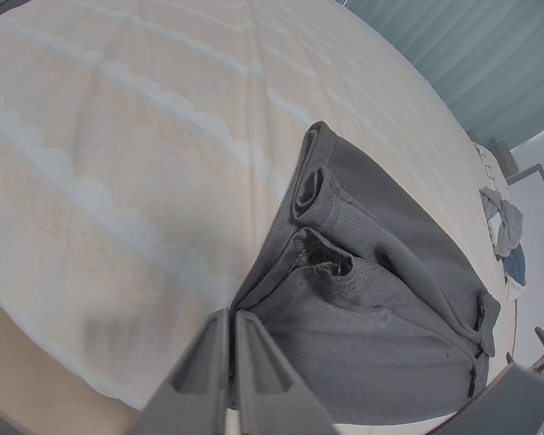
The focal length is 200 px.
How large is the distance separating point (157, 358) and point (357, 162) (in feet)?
0.604

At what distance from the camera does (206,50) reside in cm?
14.1

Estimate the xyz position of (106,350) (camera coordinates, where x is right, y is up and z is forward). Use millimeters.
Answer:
(-67, -59, 59)

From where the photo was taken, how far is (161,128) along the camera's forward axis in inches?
3.93

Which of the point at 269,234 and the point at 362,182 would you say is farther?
the point at 362,182

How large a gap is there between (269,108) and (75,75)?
14.7 cm

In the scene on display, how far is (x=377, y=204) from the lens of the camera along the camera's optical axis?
0.544 feet

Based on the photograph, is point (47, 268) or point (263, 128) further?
point (263, 128)

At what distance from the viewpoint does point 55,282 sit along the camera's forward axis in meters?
0.054

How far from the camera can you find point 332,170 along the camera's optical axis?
0.483ft

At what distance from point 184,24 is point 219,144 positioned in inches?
6.50

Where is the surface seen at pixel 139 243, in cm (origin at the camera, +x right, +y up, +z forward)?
(-5.9, -1.2, 7.8)

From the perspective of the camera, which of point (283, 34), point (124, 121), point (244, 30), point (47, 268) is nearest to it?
point (47, 268)

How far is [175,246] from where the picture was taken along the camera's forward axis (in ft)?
0.283

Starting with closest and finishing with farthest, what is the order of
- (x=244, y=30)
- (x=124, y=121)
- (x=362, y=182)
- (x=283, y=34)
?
(x=124, y=121), (x=362, y=182), (x=244, y=30), (x=283, y=34)

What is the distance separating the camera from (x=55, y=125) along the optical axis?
0.216 ft

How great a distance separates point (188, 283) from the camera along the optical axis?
0.276 feet

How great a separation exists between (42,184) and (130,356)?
0.302 feet

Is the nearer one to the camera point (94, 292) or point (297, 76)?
point (94, 292)

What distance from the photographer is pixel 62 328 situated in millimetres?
52

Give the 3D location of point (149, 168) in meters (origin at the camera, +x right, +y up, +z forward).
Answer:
(-0.062, 0.026, 0.090)

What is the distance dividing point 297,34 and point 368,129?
0.182 m

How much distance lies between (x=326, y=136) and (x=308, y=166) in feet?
0.110
